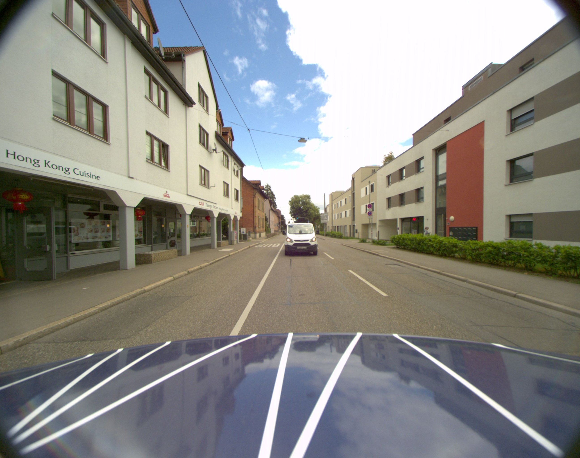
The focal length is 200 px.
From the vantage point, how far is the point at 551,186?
942 cm

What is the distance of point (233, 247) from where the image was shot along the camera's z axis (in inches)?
719

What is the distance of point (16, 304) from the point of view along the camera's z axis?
15.4ft

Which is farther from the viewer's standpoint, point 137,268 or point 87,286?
point 137,268

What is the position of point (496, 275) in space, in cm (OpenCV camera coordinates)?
(714, 155, 707)

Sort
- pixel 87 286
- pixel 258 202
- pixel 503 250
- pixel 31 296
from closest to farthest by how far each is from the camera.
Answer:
pixel 31 296 < pixel 87 286 < pixel 503 250 < pixel 258 202

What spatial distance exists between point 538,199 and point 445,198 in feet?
24.7

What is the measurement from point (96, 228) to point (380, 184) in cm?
2859

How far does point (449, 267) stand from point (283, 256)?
27.1ft

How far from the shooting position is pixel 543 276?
6555 millimetres

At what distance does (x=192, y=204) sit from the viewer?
1281 cm

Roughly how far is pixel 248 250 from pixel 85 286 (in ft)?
35.8

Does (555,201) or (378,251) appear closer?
(555,201)

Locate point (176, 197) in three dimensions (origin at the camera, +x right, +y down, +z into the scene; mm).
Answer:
(-6189, -1811, 11034)

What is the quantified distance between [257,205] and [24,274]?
28965 mm

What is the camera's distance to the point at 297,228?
13.9m

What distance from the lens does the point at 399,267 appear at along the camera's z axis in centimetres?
928

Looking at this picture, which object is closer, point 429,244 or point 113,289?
point 113,289

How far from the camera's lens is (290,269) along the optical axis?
8.81 meters

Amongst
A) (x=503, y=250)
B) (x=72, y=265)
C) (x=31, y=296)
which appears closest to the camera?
(x=31, y=296)

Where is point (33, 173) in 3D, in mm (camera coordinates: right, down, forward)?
(-6341, -1412, 5021)

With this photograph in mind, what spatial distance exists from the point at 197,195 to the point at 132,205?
17.2 ft

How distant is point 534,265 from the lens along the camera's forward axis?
21.2ft
